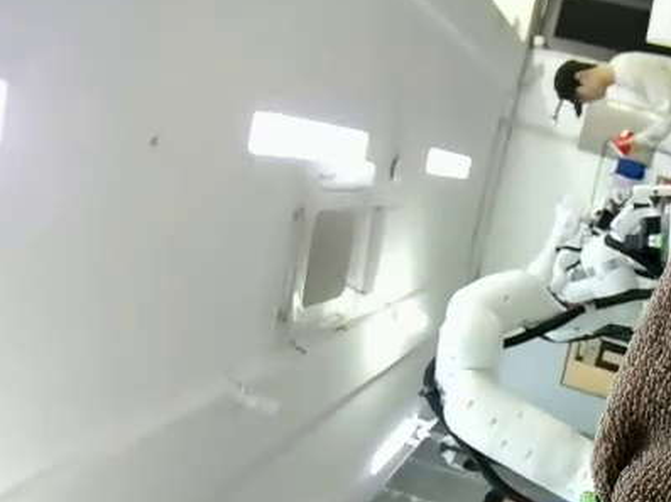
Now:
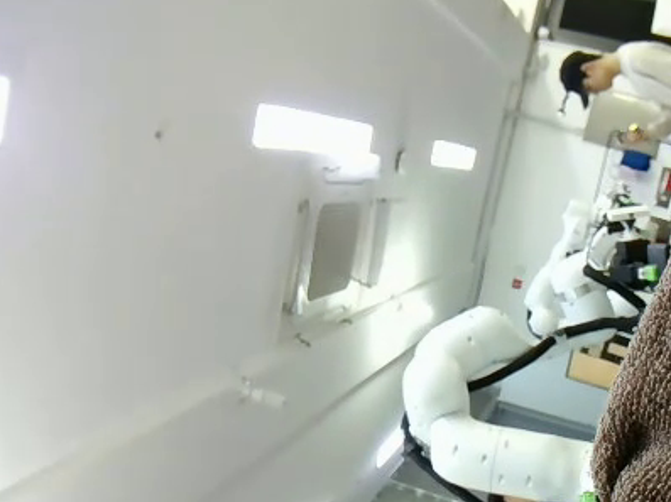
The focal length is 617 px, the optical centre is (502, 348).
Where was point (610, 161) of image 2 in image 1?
[605, 169]
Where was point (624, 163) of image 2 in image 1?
[618, 171]
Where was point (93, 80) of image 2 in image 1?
[91, 85]
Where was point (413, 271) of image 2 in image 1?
[408, 278]
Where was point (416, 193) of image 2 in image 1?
[411, 201]
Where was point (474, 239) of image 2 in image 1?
[468, 247]
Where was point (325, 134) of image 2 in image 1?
[321, 141]
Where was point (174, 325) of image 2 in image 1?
[170, 331]
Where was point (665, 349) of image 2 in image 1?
moved
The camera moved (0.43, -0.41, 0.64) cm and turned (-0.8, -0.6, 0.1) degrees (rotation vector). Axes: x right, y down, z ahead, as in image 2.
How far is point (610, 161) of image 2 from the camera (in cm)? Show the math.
In image 1: (605, 169)
Lens distortion: too large to triangulate
Estimated depth ≈ 587.7 cm
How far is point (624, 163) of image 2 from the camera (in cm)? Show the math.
In image 1: (618, 171)
Lens distortion: too large to triangulate
Estimated depth ≈ 585.0 cm
